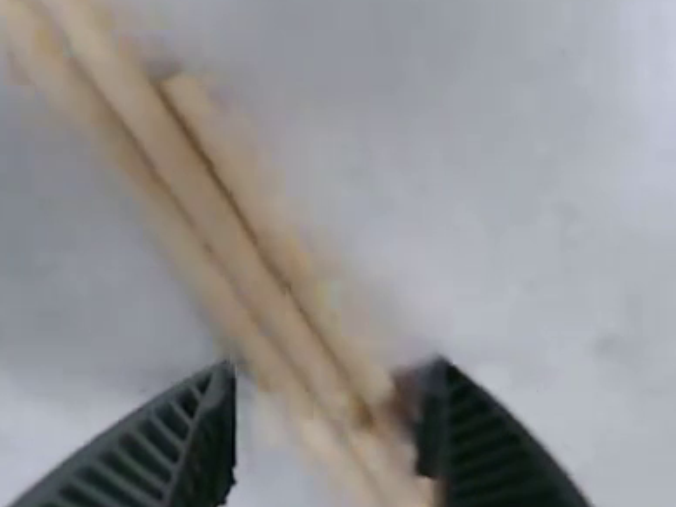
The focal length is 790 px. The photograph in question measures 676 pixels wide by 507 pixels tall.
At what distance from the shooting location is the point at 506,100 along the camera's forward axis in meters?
0.092

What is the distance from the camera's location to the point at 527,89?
91 mm

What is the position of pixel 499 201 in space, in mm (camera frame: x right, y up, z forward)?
(20, 7, 101)

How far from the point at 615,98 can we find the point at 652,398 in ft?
0.178

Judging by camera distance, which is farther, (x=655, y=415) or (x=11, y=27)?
(x=655, y=415)

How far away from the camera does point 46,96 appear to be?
0.089m

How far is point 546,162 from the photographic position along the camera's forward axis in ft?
0.321

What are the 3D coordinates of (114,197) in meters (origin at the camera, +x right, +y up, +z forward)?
(-0.028, 0.007, 0.099)

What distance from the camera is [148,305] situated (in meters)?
0.111

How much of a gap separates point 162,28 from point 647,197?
0.062 meters

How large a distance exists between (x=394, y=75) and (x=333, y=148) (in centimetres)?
1.2

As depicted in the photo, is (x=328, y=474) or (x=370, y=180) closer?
(x=370, y=180)

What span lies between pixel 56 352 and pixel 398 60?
0.067 meters

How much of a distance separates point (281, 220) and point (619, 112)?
42mm

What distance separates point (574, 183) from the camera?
0.328 feet

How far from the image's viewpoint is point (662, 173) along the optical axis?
3.91 inches

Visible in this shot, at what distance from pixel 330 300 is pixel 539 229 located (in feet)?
0.096

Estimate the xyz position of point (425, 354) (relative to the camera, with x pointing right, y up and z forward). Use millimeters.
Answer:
(13, -15, 119)

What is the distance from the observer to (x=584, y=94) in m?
0.092

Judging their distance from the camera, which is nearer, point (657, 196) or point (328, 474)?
point (657, 196)

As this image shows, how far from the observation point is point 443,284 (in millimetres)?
110
